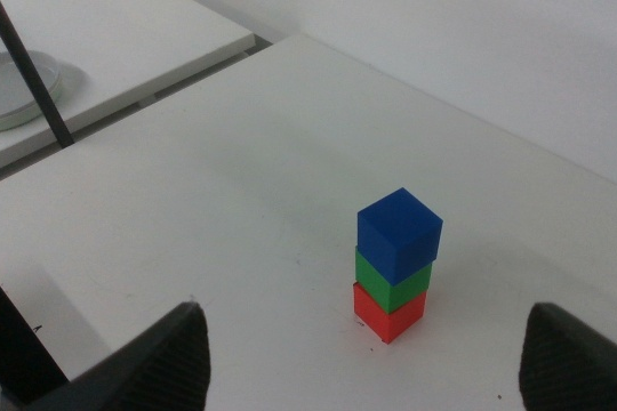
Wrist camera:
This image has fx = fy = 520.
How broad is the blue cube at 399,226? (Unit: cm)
It's about 6.7cm across.
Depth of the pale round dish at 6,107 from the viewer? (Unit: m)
About 0.745m.
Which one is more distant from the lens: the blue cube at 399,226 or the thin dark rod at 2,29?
The thin dark rod is deeper.
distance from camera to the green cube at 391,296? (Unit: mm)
It's roughly 446mm from the lens.
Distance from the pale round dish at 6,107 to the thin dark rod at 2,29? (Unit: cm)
17.1cm
